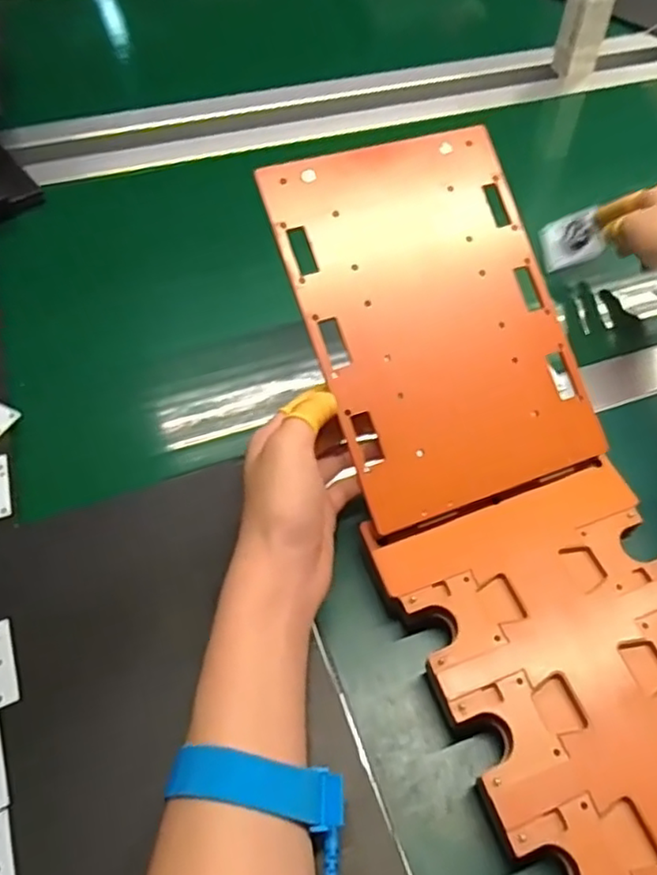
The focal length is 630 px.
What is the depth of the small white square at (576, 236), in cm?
57.0
